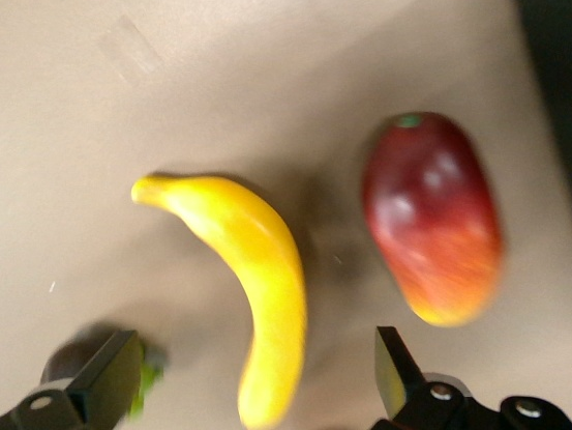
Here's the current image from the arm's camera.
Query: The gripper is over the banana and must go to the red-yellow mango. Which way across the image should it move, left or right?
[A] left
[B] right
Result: [B] right
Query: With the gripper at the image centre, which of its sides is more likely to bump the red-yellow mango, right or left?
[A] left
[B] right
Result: [B] right
